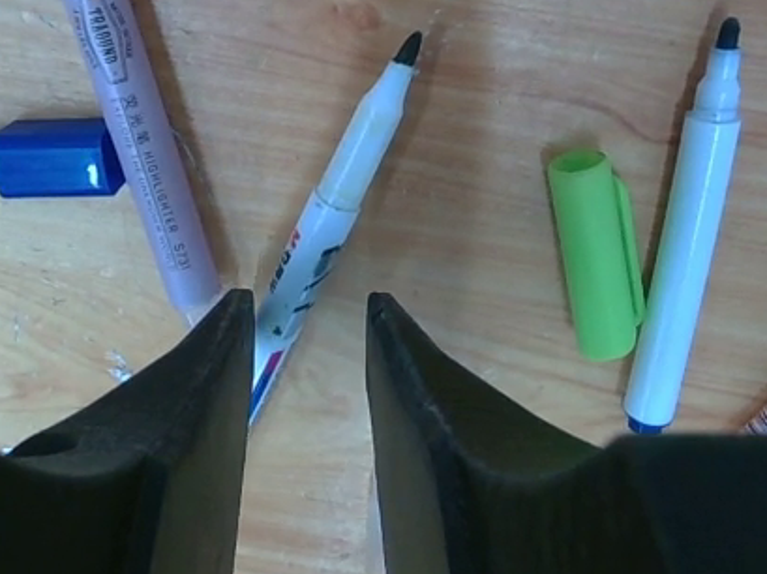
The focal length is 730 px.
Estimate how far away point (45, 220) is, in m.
0.16
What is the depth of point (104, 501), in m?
0.04
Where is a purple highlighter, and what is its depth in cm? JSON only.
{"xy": [111, 66], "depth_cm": 12.9}
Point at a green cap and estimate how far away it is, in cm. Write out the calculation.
Pixel: (595, 250)
Edge pixels: (582, 149), (617, 360)
Apparent size = sqrt((617 - 582)**2 + (360 - 149)**2) = 214 px
True size ~ 4.3 cm
Depth = focal length * true size / apparent size = 730 * 4.3 / 214 = 14.7 cm
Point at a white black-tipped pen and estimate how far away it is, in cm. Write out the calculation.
Pixel: (355, 160)
Edge pixels: (302, 212), (350, 235)
Apparent size = sqrt((350 - 302)**2 + (235 - 212)**2) = 53 px
True size ~ 1.0 cm
Depth = focal length * true size / apparent size = 730 * 1.0 / 53 = 13.8 cm
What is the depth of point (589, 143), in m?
0.14
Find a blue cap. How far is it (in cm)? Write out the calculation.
Pixel: (40, 162)
Edge pixels: (33, 120), (35, 197)
Apparent size = sqrt((35 - 33)**2 + (197 - 120)**2) = 77 px
True size ~ 1.5 cm
Depth = focal length * true size / apparent size = 730 * 1.5 / 77 = 14.2 cm
